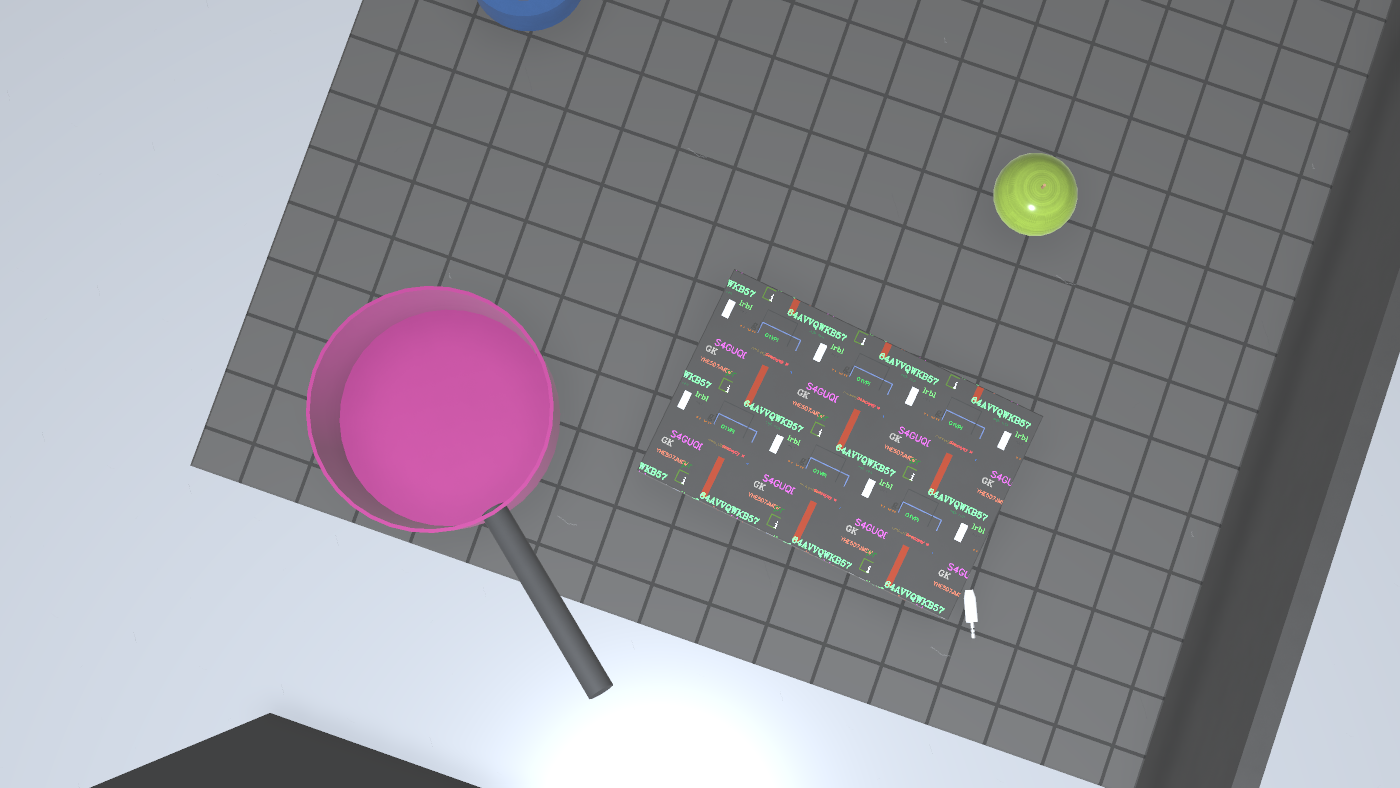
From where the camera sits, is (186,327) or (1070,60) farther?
(186,327)

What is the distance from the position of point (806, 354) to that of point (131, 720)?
4.134ft

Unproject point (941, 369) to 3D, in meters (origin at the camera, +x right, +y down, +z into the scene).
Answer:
(0.203, -0.021, 1.577)

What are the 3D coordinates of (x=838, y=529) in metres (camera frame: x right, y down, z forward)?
(0.116, 0.113, 1.567)

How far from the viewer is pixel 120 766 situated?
94.95 inches

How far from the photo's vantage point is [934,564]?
1565 millimetres

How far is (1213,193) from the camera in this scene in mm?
1642

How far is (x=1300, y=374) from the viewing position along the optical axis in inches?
63.64

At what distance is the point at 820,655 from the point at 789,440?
192 millimetres

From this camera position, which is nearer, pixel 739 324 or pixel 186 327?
pixel 739 324

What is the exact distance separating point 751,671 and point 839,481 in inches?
35.44

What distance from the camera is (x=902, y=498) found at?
1.57m

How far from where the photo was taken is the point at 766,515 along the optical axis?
1.57 meters

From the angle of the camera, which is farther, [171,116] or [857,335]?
[171,116]

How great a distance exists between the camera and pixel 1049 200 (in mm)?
1576

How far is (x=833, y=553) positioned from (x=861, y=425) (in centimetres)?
11.0

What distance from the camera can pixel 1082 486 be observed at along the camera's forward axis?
1622 millimetres
